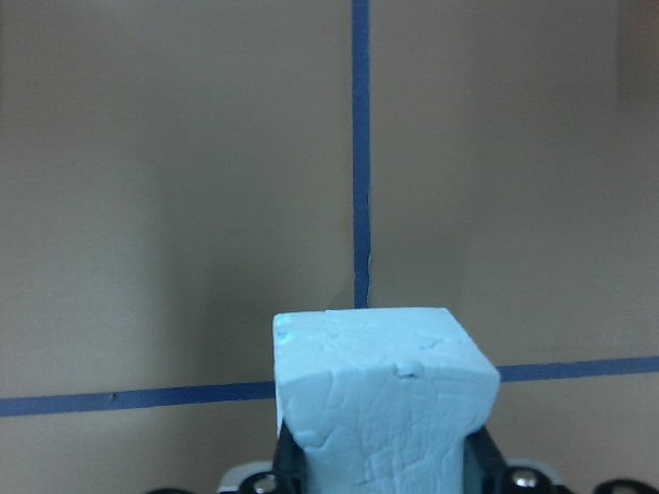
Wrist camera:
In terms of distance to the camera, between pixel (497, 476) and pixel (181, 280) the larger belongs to pixel (181, 280).
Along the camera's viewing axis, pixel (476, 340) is 294 millimeters out.
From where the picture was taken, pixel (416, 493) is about 106 millimeters away.
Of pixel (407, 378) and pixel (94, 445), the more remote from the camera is pixel (94, 445).
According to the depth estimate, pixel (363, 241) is 286 millimeters from the camera.
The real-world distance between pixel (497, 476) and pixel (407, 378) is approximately 33 millimeters.
